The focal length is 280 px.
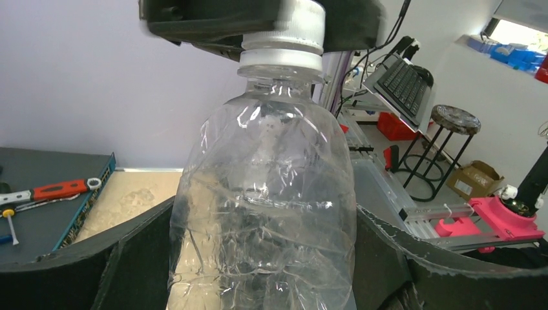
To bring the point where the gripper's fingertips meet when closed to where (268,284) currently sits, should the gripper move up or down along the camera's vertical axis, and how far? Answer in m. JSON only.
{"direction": "down", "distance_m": 0.020}

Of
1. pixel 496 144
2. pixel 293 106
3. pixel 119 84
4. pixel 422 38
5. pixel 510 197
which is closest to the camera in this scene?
pixel 293 106

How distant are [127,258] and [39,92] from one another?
2.718 feet

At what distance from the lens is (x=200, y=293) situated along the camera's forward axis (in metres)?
0.10

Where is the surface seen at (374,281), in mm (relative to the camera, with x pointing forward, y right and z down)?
(95, 33, 43)

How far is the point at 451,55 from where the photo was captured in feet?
8.62

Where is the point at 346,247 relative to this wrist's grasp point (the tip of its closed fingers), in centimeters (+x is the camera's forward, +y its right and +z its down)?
(-4.3, 3.3, 1.0)

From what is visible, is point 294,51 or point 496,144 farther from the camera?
point 496,144

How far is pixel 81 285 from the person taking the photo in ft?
0.22

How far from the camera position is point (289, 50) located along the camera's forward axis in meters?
0.09

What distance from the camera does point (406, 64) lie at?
903mm

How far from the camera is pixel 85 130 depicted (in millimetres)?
765

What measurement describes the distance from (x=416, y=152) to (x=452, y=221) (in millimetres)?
1913

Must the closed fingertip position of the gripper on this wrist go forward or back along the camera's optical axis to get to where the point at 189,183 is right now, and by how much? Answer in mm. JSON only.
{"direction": "back", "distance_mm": 46}

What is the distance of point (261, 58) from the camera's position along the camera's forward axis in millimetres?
93

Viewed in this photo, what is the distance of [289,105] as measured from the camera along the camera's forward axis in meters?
0.10

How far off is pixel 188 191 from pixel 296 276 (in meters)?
0.05

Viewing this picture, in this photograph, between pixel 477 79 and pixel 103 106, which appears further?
pixel 477 79

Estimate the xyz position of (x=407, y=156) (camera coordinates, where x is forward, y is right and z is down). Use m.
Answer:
(2.519, 1.178, 0.005)

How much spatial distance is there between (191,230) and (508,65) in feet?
9.63

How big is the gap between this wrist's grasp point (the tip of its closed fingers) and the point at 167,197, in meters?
0.69

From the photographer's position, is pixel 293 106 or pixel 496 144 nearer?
pixel 293 106

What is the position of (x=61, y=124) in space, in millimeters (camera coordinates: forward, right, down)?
(743, -583, -84)

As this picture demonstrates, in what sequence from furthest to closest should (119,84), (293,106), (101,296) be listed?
(119,84)
(293,106)
(101,296)

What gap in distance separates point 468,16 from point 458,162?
130.2cm

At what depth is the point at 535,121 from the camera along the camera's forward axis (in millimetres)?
2060

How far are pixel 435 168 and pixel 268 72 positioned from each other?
107.41 inches
